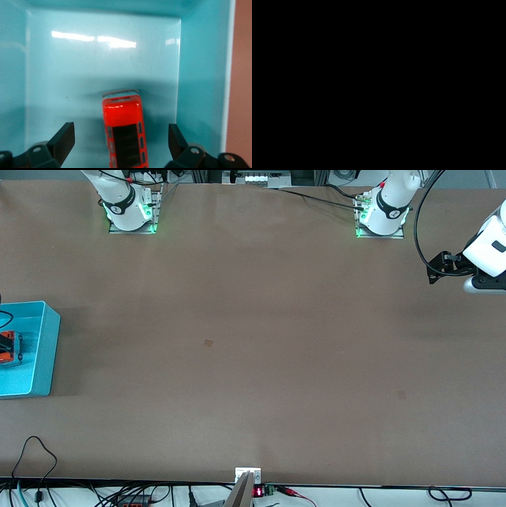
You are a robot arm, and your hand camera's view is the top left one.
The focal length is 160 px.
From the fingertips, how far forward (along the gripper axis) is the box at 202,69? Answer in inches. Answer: Roughly 0.7 inches.
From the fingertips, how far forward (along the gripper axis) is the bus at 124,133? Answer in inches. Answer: Roughly 0.6 inches.
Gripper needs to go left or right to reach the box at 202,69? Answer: Right.
